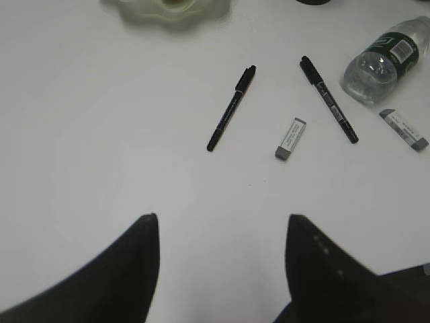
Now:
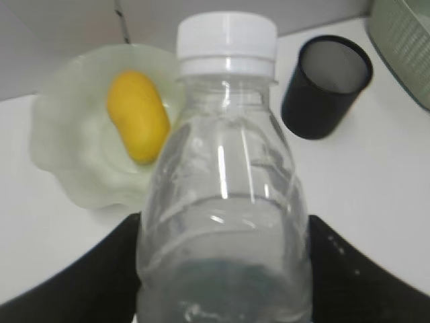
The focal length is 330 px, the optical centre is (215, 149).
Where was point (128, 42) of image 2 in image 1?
out of view
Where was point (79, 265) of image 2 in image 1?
on the gripper
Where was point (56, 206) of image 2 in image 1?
[95, 18]
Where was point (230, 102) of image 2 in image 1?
out of view
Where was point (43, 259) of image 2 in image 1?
[83, 47]
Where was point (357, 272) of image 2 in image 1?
on the gripper
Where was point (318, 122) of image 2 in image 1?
out of view
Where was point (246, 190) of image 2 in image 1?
out of view
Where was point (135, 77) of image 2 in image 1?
out of view
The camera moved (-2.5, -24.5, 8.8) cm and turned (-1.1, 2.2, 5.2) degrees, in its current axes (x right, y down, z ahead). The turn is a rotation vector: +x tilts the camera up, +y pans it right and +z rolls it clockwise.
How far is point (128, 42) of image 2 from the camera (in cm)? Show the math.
In image 1: out of view, so can't triangulate
Estimated depth ~ 41.4 cm
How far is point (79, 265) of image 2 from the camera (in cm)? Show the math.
In image 1: it moves with the camera, so can't triangulate
Estimated depth ~ 8.4 cm
